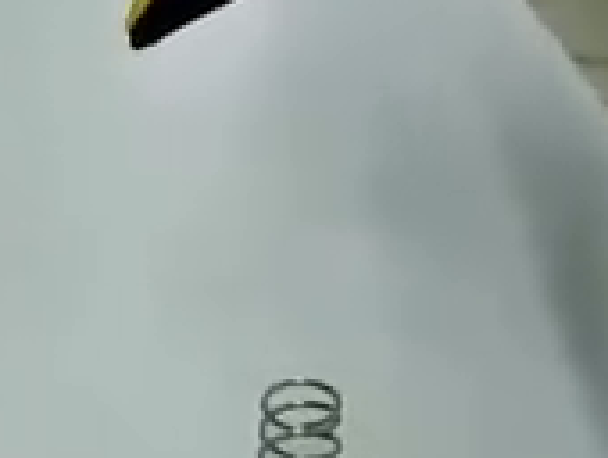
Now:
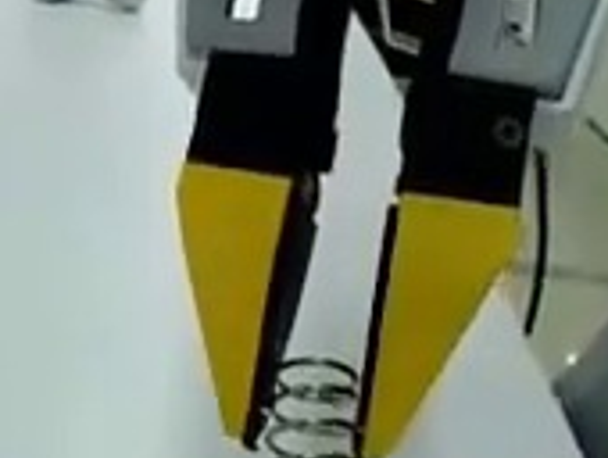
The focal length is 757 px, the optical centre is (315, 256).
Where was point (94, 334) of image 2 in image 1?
[157, 208]
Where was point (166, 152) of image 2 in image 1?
out of view
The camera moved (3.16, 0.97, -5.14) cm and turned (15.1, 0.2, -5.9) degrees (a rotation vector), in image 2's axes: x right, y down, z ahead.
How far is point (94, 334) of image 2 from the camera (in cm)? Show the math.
Same point in image 1: (157, 208)
Lens distortion: too large to triangulate
Estimated depth ≈ 26.3 cm
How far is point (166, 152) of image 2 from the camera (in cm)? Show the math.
Same point in image 1: out of view, so can't triangulate
Estimated depth ≈ 41.7 cm
